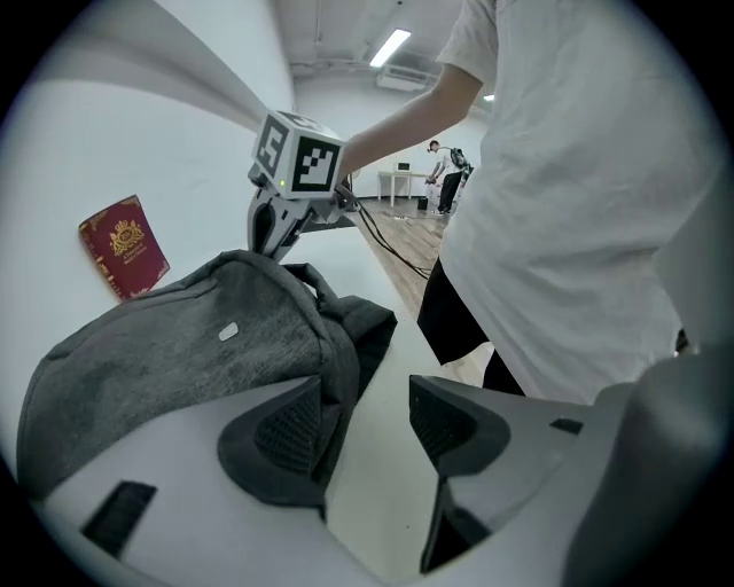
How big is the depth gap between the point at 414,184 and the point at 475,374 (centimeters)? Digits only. 308.9
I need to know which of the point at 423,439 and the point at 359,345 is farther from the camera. point at 359,345
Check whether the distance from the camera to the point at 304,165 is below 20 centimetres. yes
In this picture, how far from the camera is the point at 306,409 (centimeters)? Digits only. 7.8
